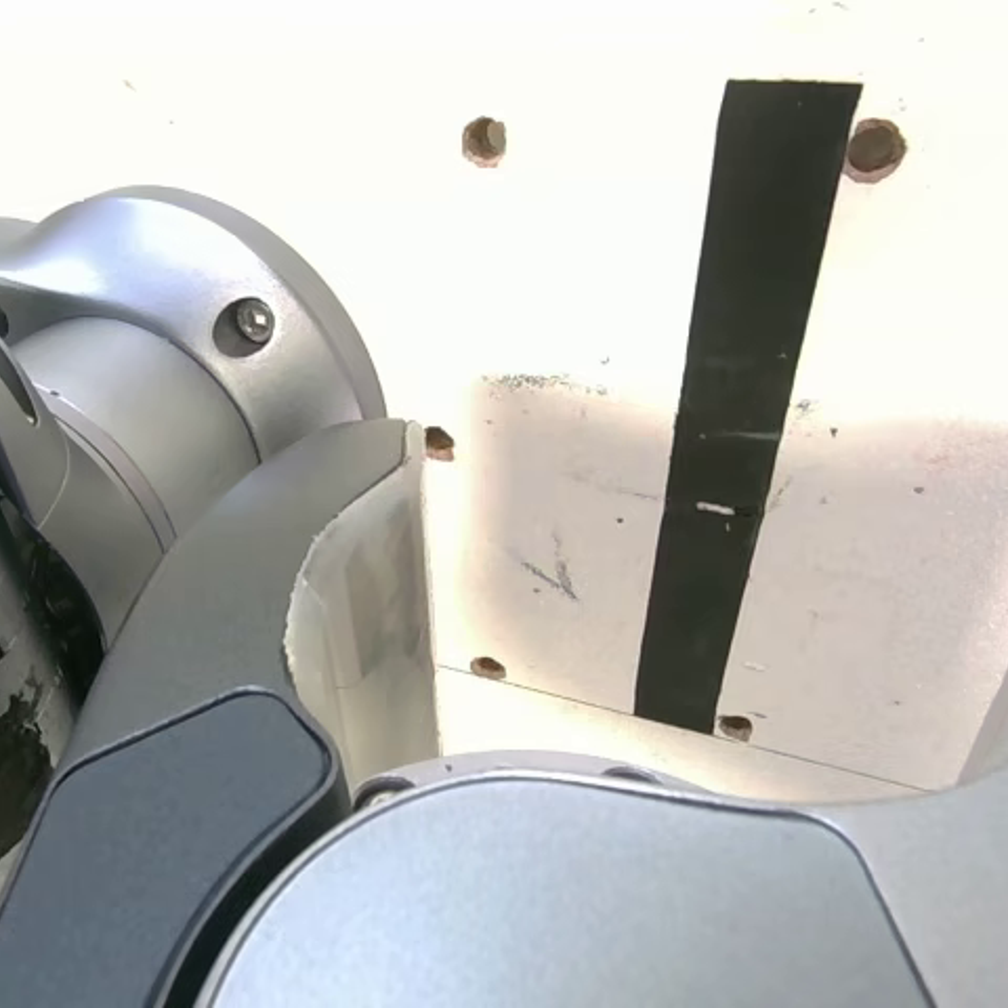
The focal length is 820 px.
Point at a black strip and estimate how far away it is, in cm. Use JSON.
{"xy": [782, 127], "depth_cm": 13.1}
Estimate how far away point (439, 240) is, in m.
0.163
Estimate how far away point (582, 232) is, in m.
0.152
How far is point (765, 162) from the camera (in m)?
0.135
